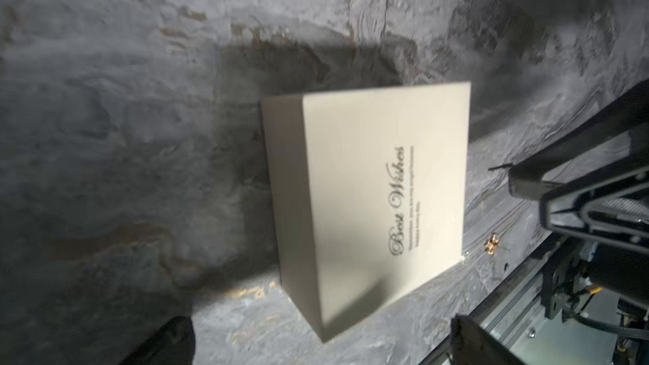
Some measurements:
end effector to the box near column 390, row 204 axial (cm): 2.2
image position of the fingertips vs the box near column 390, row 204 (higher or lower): lower
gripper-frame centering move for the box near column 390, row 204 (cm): right 2.5, then up 3.6
